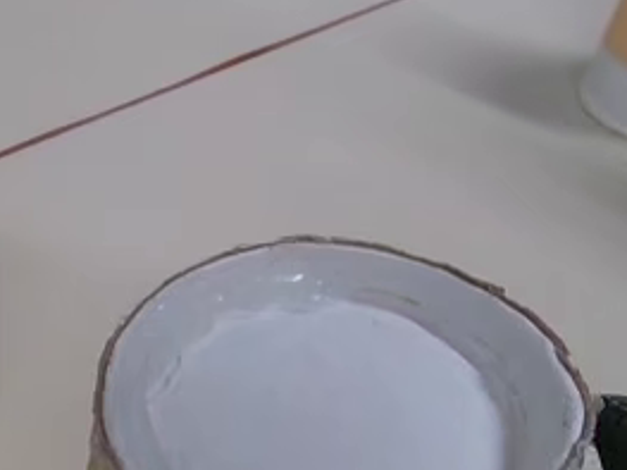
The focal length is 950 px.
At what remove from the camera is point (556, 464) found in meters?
0.091

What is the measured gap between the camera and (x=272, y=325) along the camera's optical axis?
102mm

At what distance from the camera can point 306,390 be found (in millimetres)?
95

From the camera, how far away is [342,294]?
0.109m

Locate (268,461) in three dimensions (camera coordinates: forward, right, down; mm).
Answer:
(86, -4, 21)

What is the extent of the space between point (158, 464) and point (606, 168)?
251 millimetres

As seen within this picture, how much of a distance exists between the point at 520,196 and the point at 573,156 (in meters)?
0.035

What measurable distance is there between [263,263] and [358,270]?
0.037 feet

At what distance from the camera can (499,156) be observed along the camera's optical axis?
30.8 centimetres

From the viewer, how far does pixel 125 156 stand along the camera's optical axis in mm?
280

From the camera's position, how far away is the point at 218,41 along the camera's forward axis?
35.0cm

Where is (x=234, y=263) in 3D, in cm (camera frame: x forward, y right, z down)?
(10.8, -0.9, 0.3)

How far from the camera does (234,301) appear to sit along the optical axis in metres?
0.104

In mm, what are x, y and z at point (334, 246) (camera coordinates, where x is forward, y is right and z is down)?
(113, 2, 2)

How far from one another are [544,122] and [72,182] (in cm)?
15.8

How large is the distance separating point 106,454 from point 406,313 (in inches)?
1.55

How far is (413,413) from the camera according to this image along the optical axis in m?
0.095
